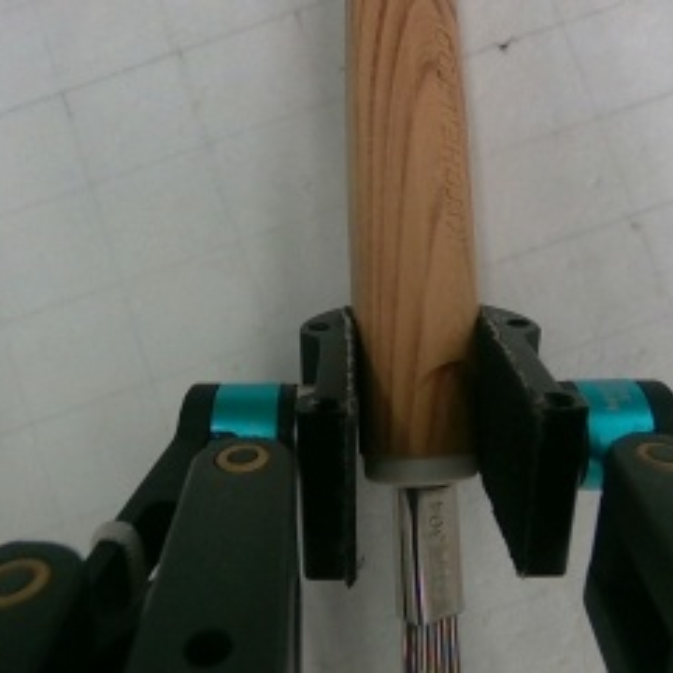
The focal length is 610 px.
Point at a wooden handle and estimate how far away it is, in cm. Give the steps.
Location: (413, 290)
Edges: (352, 238), (473, 231)
Span in pixels = √((473 − 352)² + (238 − 231)²) = 121 px
Actual span ≈ 1.7 cm
Distance = focal length × actual span ÷ span in pixels = 610 × 1.7 ÷ 121 = 8.6 cm
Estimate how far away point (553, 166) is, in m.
0.113
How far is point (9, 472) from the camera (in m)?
0.112
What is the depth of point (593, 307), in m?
0.111
